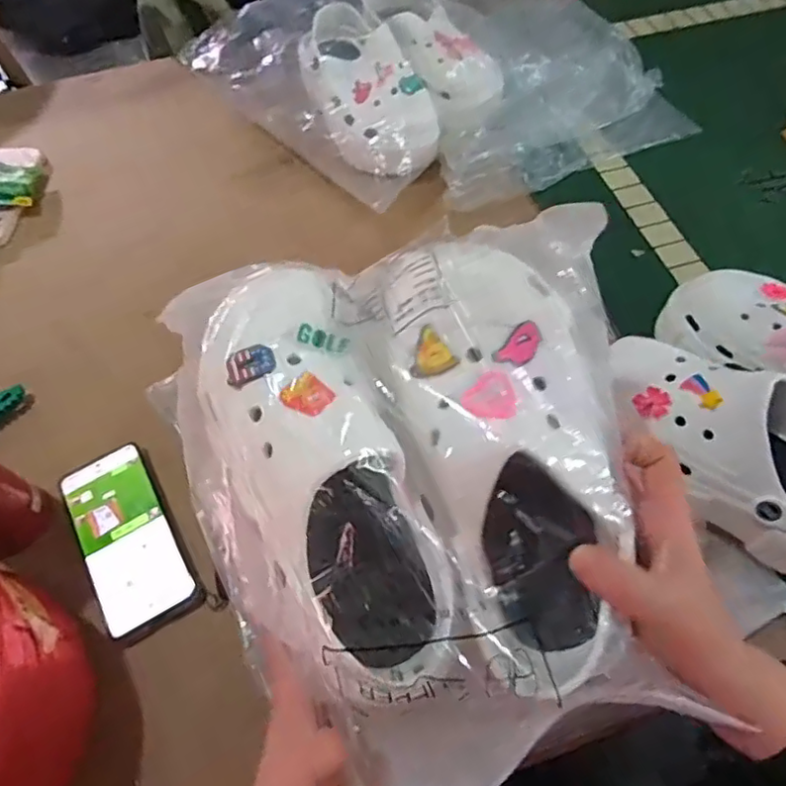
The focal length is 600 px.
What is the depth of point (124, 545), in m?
0.504
